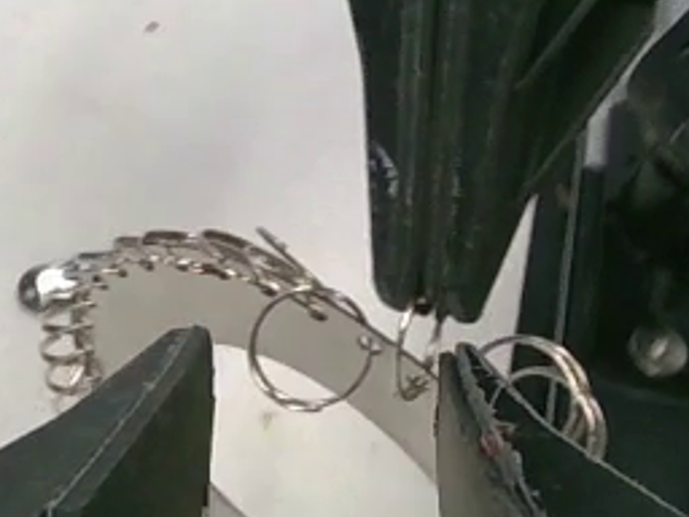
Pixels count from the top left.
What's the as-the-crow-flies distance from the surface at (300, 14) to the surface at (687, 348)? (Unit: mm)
Approximately 307 millimeters
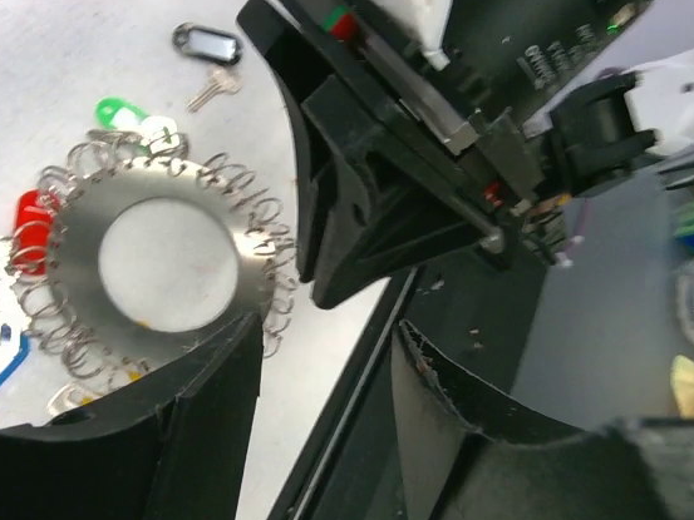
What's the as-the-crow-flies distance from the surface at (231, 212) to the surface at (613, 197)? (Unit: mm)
Approximately 512 millimeters
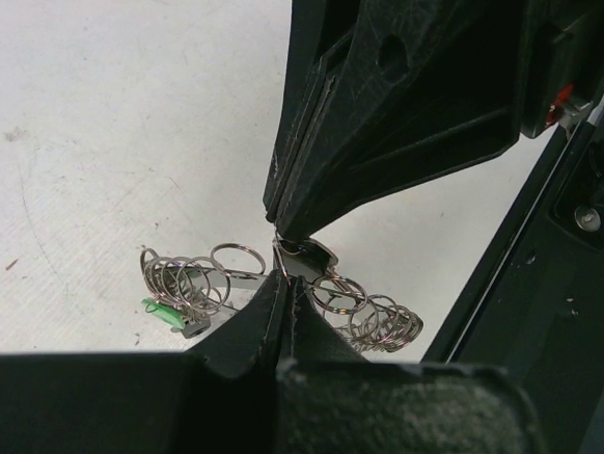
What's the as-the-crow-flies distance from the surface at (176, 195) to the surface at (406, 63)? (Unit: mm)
Approximately 343 millimeters
